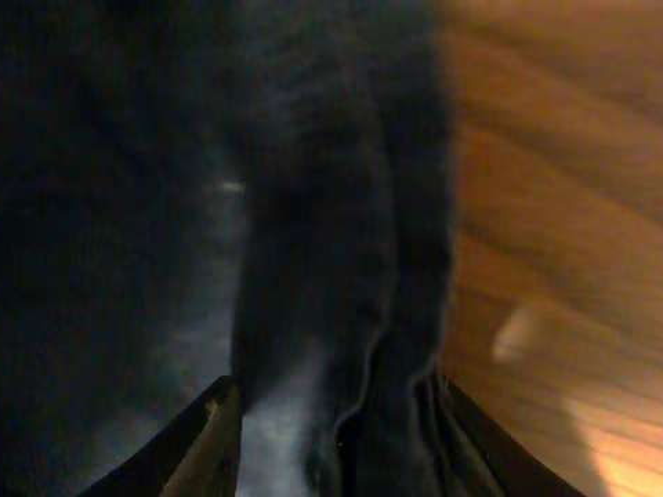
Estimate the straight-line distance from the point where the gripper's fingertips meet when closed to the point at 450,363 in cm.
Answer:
2.8

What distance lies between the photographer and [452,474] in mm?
80

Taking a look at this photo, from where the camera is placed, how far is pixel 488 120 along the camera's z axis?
0.079 meters

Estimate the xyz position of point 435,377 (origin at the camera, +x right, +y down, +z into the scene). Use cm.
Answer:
(2.2, 2.7, 9.4)

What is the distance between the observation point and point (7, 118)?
94 millimetres

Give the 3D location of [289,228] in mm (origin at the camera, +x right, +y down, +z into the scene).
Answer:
(-9, -4, 93)

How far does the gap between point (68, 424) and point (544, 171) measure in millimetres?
126

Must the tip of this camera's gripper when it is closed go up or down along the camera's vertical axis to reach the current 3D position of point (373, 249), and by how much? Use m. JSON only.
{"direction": "up", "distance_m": 0.034}

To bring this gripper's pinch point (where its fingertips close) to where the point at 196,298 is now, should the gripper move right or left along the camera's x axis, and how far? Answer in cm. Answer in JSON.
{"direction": "left", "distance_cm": 3.0}

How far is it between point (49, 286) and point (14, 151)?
31mm

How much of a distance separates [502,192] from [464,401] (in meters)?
0.039

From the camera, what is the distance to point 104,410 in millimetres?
112

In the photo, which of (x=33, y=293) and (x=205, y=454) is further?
(x=33, y=293)

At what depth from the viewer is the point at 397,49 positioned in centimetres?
7.8

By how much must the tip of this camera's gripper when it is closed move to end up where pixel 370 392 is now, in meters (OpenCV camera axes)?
(0.009, -0.003, 0.001)

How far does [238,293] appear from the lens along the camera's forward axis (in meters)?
0.099

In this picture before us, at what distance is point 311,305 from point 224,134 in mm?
39

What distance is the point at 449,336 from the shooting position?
95mm

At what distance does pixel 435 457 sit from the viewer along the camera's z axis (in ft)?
0.294

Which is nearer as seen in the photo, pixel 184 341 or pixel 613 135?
pixel 613 135

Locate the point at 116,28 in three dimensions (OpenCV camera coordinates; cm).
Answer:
(-4.1, -4.2, 8.4)

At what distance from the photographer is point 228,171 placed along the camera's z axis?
9.1 centimetres

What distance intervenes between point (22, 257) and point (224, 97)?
0.206 ft

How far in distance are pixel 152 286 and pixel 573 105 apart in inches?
3.62

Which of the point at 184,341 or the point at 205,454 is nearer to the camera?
the point at 205,454
